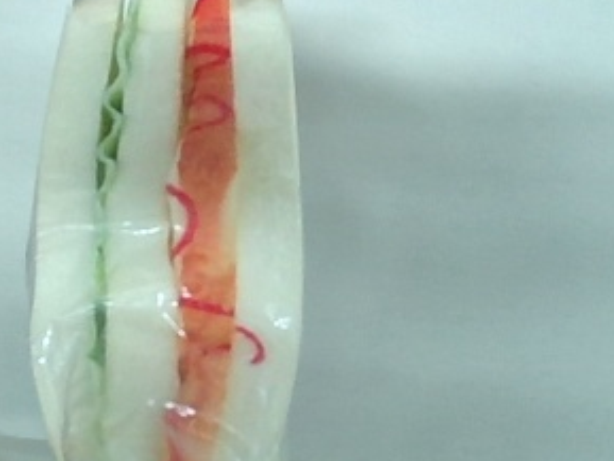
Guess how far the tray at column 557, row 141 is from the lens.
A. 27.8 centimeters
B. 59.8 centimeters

A

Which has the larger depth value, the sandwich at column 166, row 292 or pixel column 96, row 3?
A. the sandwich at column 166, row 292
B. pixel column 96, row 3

B

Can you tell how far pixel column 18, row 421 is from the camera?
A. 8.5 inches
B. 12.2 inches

B

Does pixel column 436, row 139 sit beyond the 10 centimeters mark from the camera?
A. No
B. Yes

B

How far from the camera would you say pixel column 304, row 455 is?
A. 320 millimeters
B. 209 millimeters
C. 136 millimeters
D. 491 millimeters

A

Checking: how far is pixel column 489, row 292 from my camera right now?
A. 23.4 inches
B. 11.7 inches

B

